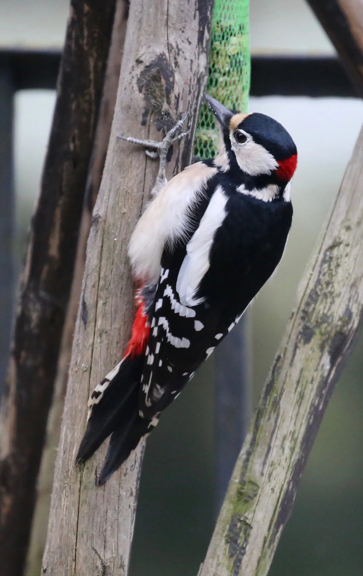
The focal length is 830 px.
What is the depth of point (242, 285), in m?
0.458
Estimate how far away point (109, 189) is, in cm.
45.1
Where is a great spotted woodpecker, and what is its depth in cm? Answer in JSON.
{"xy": [195, 271], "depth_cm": 45.4}
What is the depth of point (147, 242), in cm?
45.1
